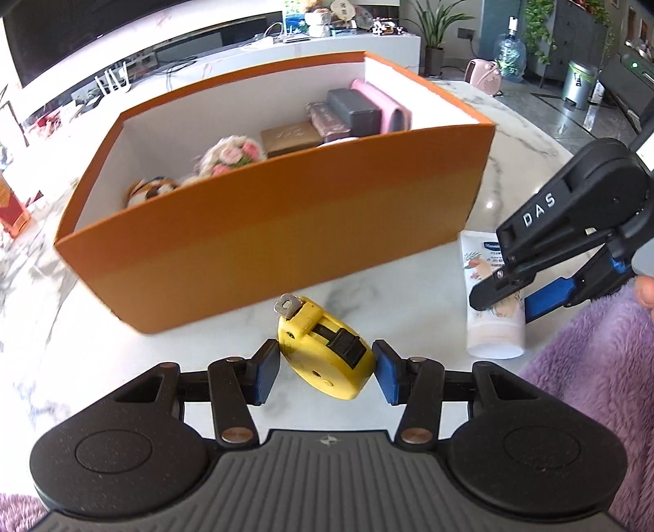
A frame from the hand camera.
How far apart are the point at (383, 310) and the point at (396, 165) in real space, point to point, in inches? They're about 4.4 inches apart.
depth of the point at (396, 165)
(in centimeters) Looks like 18.8 centimeters.
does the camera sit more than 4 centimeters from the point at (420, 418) Yes
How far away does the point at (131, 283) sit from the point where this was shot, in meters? The camera is 0.180 meters from the point at (131, 283).
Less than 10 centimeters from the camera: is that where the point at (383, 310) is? No
